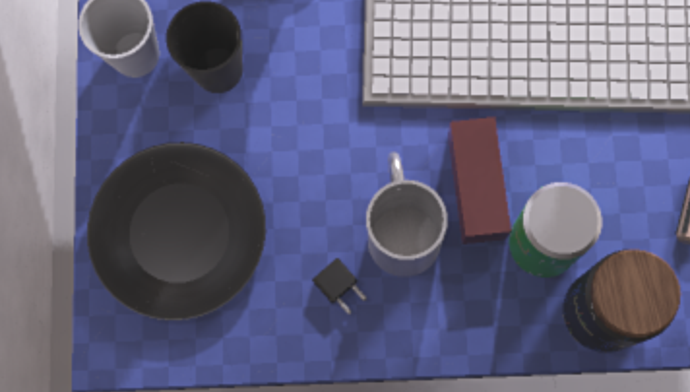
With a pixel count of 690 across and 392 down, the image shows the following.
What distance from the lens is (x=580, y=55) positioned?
110.6 centimetres

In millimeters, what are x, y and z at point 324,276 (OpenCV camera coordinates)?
(-19, 75, 1067)

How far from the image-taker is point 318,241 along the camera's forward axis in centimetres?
109.4

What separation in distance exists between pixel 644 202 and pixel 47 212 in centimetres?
98.6

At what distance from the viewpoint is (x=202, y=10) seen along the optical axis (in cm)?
105.5

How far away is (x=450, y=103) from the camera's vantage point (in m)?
1.10

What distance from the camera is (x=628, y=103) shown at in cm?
109.7

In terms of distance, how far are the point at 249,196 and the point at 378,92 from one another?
0.16m

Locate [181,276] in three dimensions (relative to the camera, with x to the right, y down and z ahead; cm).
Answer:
(-15.6, 7.6, 108.7)

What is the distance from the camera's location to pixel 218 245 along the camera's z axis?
1092 mm

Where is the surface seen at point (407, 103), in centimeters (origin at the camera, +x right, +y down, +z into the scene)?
(6.1, -8.9, 110.6)

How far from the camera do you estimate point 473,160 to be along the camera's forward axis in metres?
1.06

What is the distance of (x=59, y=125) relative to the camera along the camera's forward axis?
180.5cm

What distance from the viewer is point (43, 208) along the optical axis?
1724 mm
